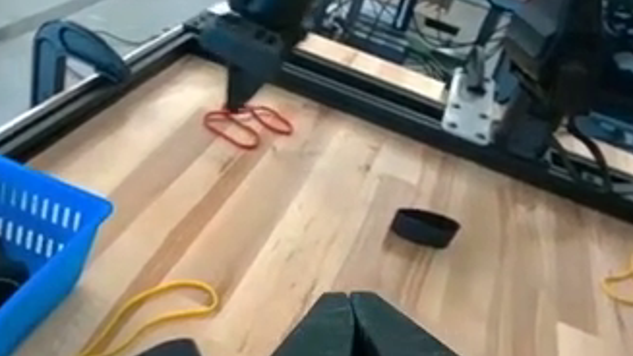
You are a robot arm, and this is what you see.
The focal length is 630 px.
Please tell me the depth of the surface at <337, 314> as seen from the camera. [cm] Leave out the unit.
9.3
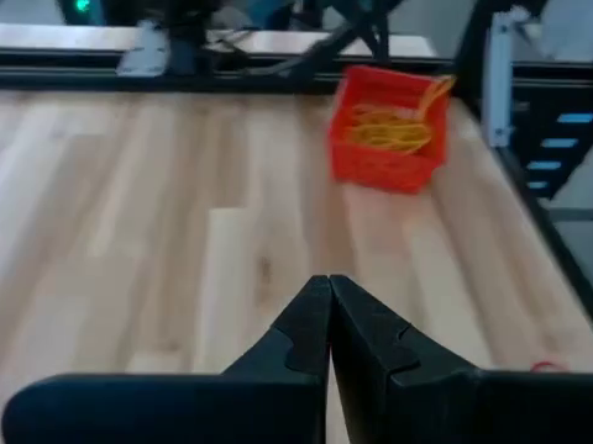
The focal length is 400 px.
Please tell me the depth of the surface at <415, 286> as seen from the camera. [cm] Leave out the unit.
33.7
